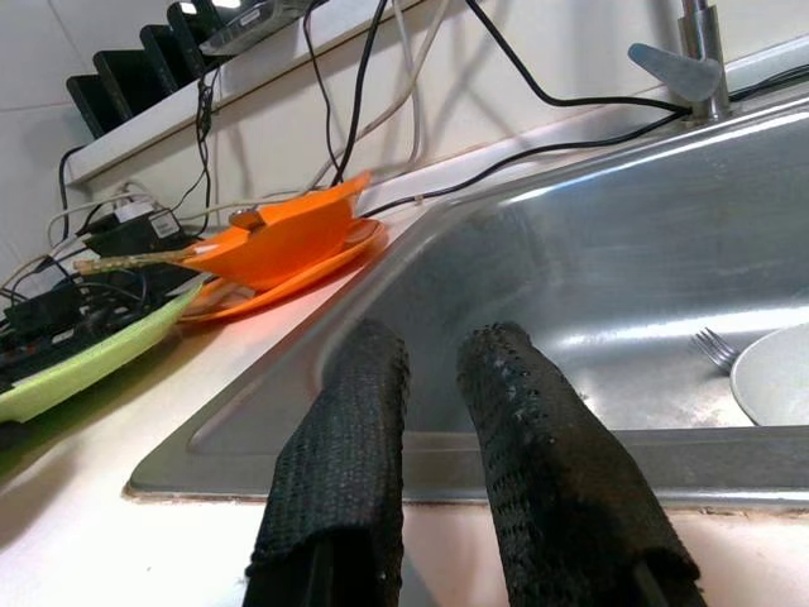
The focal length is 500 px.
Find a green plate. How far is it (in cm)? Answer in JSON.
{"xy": [54, 385], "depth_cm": 31.3}
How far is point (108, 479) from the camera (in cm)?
22.8
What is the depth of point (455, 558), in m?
0.122
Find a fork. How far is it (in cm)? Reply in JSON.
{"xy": [723, 354], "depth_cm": 40.7}
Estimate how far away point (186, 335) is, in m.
0.429
